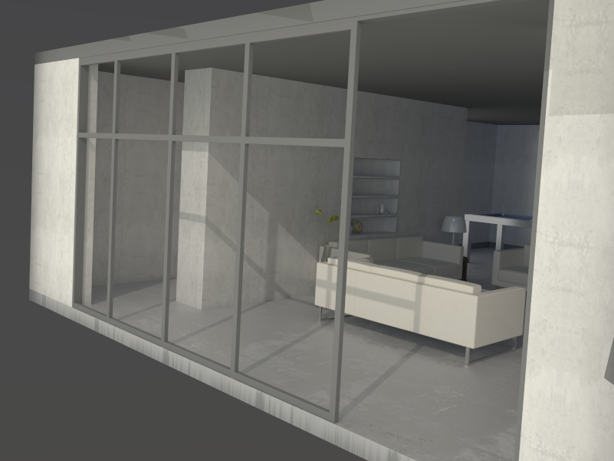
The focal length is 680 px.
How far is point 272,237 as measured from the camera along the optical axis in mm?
7701

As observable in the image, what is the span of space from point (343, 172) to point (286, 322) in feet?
9.70

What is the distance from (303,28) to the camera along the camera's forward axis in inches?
171

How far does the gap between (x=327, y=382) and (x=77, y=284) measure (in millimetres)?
3162

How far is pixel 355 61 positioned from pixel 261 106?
11.3 ft

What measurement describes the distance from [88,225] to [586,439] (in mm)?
5308

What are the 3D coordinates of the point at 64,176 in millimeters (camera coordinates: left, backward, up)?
(2486, -6984, 552)

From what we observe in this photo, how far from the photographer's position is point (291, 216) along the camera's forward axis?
787 centimetres

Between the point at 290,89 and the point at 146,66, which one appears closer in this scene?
the point at 146,66

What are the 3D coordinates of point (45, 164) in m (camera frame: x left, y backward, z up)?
(2.81, -7.32, 0.71)

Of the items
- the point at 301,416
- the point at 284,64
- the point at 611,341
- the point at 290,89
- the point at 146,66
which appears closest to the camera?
the point at 611,341

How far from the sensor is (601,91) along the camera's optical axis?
298 centimetres

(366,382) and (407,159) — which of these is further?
(407,159)

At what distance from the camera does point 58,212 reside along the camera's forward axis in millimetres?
7114

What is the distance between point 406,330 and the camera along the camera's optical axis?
6.09 m

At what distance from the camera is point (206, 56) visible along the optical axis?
239 inches

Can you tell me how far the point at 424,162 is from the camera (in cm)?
948

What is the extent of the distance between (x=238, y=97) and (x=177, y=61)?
1697 millimetres

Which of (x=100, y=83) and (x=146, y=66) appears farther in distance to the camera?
(x=100, y=83)

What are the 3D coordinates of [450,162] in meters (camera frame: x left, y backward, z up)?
(-2.10, -9.91, 1.00)

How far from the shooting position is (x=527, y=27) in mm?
4062

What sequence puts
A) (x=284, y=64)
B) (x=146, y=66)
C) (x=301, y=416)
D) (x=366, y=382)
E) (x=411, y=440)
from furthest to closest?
(x=146, y=66), (x=284, y=64), (x=366, y=382), (x=301, y=416), (x=411, y=440)

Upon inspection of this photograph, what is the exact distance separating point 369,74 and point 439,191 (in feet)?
11.4
